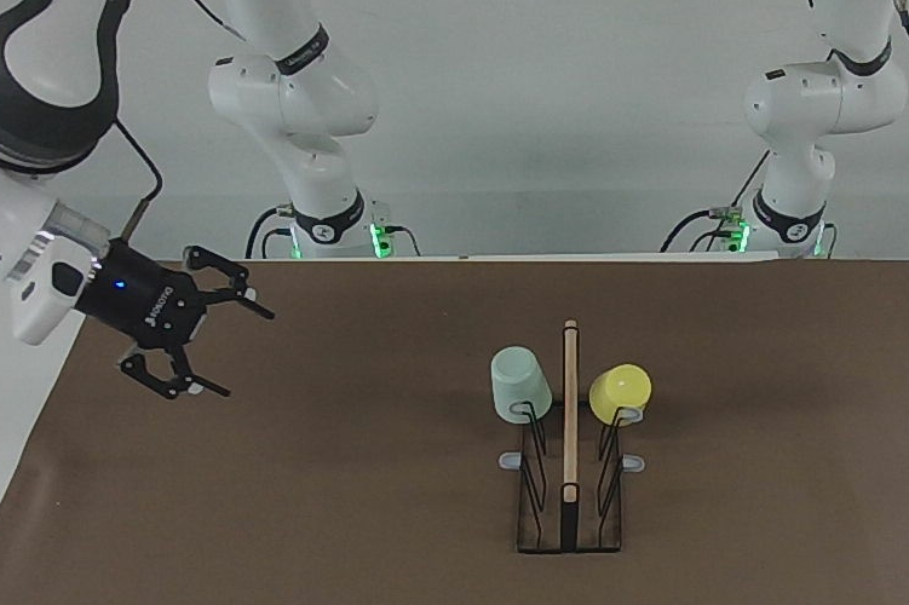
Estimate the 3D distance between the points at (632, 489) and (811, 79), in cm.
66.9
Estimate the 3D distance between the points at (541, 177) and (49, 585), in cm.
136.2
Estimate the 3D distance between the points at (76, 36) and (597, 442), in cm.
71.4
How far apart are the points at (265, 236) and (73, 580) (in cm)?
74.5
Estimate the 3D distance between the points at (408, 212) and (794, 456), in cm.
129.3
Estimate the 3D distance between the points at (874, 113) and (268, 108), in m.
0.907
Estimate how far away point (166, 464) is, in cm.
100.7
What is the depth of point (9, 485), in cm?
98.2
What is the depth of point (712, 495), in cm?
99.6
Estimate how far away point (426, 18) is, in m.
1.523
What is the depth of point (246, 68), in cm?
108.0
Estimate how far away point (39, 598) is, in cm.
89.5
